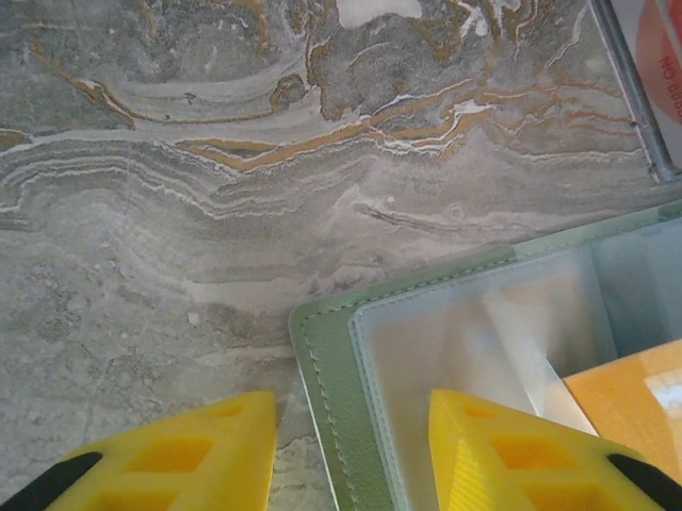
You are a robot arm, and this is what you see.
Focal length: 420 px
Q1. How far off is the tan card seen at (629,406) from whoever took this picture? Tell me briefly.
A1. Its depth is about 9.1 centimetres.

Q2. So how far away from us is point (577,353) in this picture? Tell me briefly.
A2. That's 10.5 centimetres.

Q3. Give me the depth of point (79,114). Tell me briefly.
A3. That's 9.1 centimetres.

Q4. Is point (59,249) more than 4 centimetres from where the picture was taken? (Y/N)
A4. Y

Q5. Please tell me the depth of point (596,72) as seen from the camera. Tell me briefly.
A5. Roughly 11.3 centimetres.

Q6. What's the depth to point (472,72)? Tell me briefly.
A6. Roughly 10.7 centimetres from the viewpoint.

